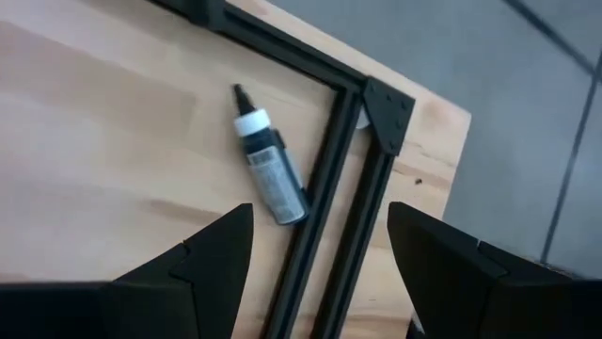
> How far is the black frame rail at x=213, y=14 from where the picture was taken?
Estimated at 22.0 centimetres.
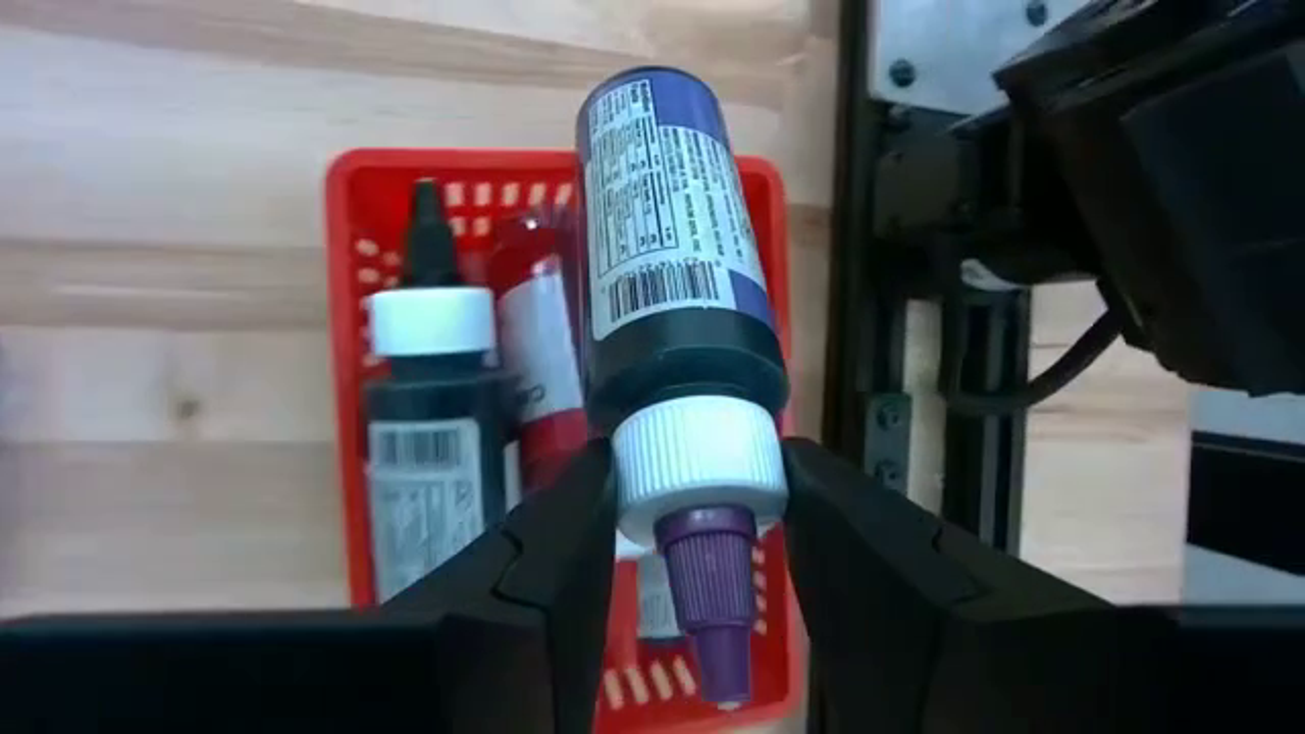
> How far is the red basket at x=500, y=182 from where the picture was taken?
Estimated at 16.4 centimetres.
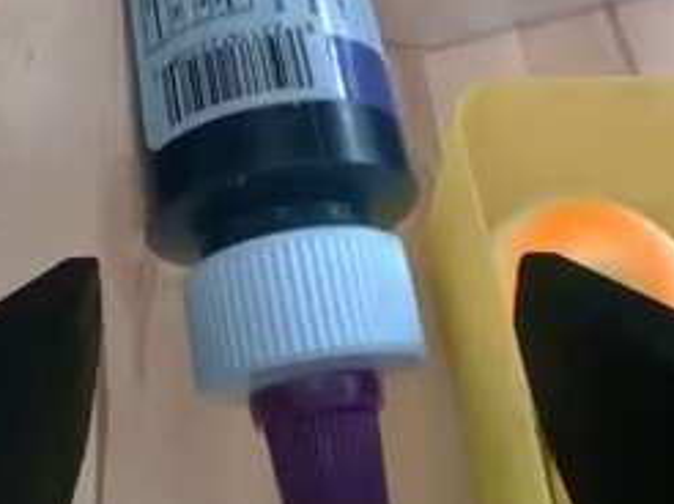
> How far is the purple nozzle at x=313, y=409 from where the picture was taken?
Estimated at 9.4 centimetres.
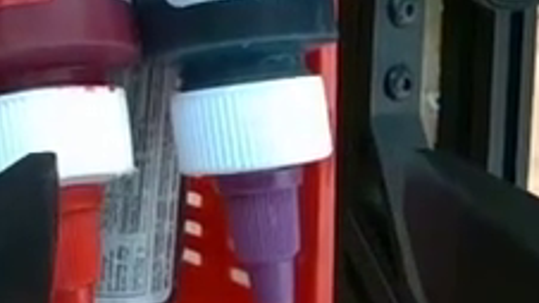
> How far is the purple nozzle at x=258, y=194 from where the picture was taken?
Estimated at 13.2 centimetres.
